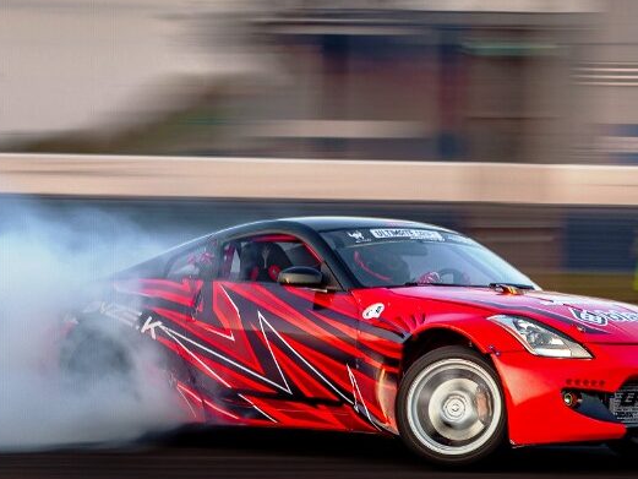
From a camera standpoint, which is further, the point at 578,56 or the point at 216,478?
the point at 578,56

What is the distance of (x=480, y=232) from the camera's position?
21.8 m

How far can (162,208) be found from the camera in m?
30.5

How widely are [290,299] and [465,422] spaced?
48.2 inches

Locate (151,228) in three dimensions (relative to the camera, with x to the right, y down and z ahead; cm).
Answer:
(-308, -20, 2854)

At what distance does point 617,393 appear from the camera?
7.11 m

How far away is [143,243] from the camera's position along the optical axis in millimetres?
12805

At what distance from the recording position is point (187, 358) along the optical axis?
27.2ft

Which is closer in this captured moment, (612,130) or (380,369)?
(380,369)

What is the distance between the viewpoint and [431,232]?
8.58 metres

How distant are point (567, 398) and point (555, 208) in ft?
68.4

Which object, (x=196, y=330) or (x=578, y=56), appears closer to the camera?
(x=196, y=330)

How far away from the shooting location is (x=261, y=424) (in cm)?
797

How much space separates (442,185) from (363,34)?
4776mm

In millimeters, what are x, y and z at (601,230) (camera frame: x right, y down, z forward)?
(4712, -146, 26352)

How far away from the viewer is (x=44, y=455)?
7750 millimetres

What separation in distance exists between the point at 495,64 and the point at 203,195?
279 inches

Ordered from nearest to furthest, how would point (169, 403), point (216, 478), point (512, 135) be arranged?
point (216, 478) → point (169, 403) → point (512, 135)

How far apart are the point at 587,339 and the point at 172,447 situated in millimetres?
2301

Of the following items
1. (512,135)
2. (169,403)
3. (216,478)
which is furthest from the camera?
(512,135)

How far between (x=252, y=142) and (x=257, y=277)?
27.0 m

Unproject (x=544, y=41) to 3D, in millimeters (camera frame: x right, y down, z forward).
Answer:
(4577, -4037, 31969)

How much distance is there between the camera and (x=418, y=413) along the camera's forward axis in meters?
7.35
